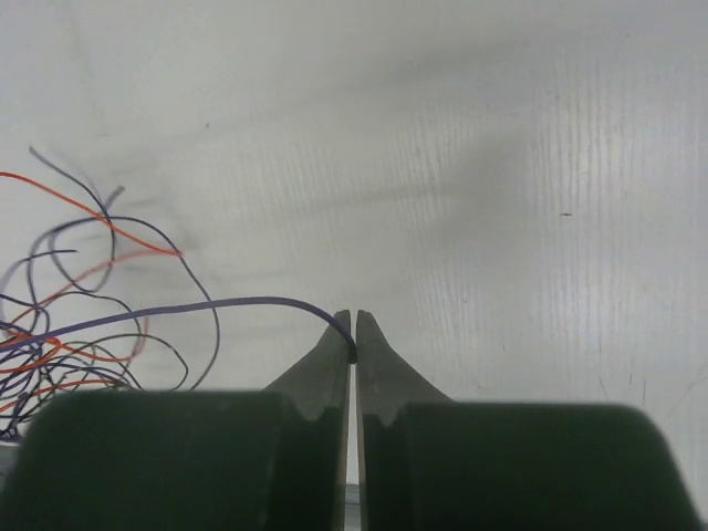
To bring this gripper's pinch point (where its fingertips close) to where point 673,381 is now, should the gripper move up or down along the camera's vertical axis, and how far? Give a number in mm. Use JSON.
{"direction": "down", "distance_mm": 47}

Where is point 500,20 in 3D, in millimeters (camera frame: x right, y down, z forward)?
(72, -125, 219)

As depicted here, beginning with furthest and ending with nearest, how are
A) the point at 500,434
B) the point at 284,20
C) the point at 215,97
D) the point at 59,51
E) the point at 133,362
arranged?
the point at 133,362, the point at 59,51, the point at 215,97, the point at 284,20, the point at 500,434

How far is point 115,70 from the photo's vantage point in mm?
285

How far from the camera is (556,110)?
22.2 cm

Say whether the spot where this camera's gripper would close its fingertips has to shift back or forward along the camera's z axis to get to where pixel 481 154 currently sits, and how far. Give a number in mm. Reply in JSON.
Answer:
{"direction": "forward", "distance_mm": 88}

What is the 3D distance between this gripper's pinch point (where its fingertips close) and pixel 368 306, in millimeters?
130

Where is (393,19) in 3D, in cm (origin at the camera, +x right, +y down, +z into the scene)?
(1.8, -13.3, 23.2)

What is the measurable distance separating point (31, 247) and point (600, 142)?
0.415 m

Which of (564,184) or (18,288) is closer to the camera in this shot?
(564,184)

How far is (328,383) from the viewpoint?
0.272ft

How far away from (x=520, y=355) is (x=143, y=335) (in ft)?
0.918

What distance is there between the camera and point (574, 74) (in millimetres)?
216

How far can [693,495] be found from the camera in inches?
10.06

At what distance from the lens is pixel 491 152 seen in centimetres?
23.6

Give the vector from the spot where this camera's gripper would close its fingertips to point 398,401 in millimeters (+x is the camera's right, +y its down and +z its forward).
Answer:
(8, 5, -76)

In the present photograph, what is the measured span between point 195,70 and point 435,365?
24.2cm

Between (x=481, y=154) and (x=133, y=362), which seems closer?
(x=481, y=154)

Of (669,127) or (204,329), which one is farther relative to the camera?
(204,329)

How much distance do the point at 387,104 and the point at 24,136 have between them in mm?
278

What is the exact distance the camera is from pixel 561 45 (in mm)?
214

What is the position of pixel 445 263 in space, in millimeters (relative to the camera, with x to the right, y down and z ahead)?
(52, -2, 258)

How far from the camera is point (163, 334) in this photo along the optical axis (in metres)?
0.332

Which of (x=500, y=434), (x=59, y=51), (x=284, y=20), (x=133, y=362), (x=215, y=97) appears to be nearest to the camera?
(x=500, y=434)

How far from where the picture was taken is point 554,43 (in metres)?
0.215

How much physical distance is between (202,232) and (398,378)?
0.807ft
